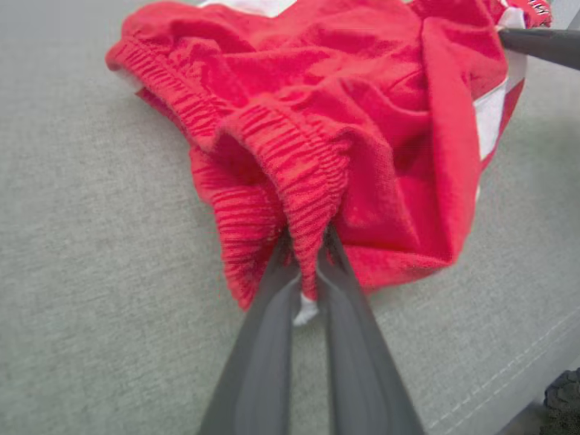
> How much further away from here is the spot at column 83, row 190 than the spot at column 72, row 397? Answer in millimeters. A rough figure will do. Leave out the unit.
41
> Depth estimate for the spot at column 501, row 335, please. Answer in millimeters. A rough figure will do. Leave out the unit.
137
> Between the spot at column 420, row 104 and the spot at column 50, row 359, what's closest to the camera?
spot at column 50, row 359
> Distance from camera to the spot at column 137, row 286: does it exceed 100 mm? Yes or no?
yes
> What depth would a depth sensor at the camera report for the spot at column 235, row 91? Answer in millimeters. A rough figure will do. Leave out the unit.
169
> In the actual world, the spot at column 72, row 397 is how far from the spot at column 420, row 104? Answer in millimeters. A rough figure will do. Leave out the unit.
196
